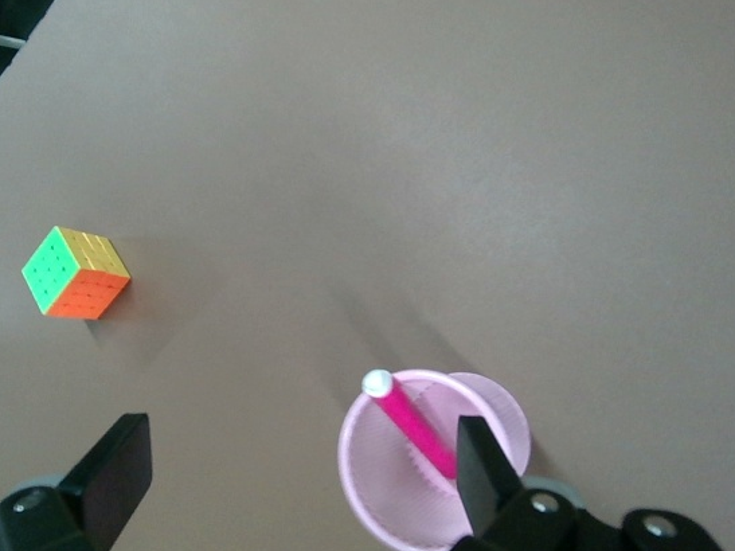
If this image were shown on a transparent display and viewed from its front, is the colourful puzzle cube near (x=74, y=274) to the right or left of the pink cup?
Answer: left
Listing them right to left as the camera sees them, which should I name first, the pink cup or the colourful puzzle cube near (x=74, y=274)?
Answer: the pink cup
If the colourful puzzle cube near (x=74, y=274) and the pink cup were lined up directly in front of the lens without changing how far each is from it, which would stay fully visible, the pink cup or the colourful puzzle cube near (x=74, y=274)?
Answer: the pink cup
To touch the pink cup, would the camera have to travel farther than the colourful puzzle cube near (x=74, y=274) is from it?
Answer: no
